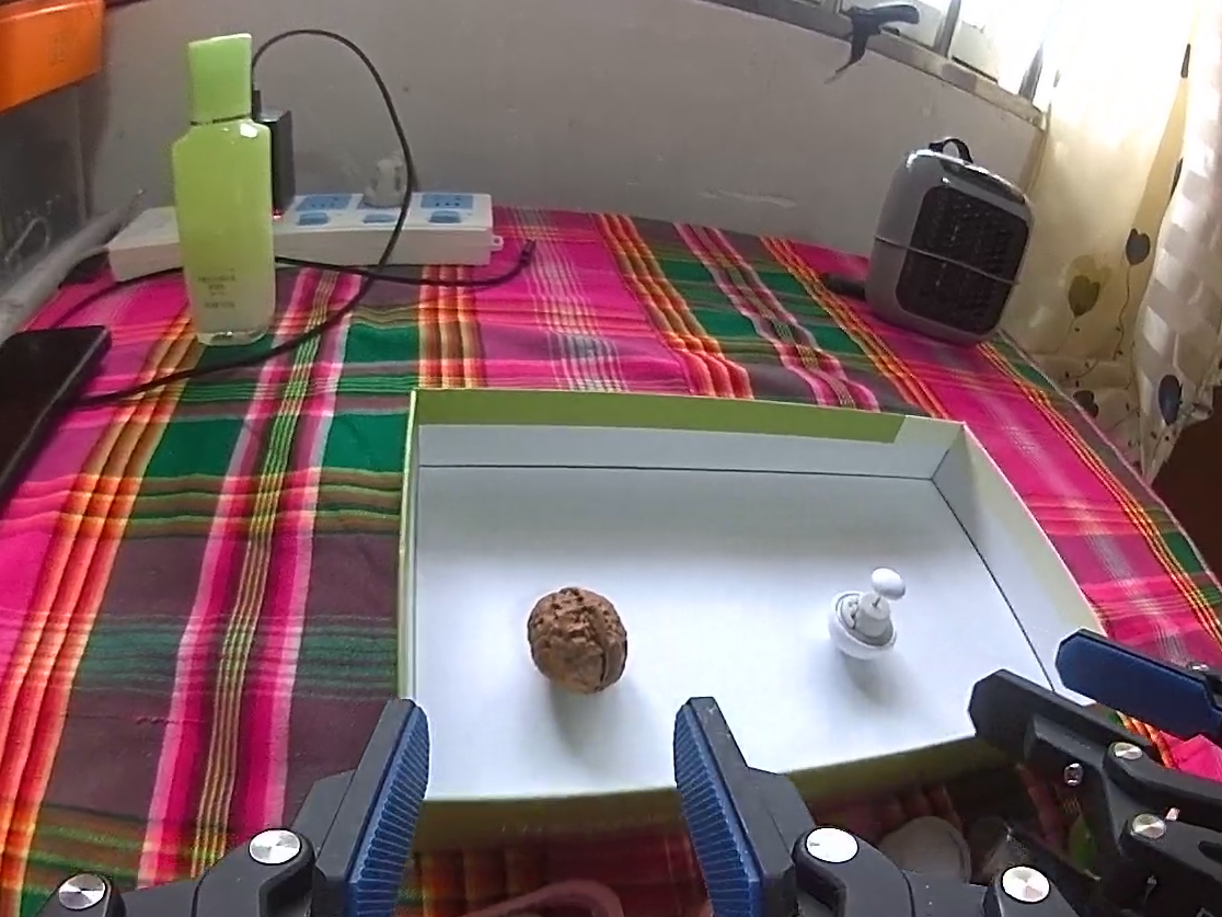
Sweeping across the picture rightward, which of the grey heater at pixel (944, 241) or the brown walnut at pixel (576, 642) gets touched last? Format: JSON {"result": "the grey heater"}
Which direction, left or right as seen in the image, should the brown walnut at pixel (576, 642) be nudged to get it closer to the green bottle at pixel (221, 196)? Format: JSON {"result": "left"}
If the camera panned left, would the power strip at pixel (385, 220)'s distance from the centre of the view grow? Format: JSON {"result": "no"}
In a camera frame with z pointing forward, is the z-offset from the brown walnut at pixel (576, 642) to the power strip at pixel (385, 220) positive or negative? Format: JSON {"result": "positive"}
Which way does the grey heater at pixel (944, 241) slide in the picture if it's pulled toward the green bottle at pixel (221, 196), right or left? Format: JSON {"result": "left"}
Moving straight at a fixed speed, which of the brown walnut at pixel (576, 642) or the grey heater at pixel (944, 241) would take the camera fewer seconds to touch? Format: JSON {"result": "the brown walnut"}
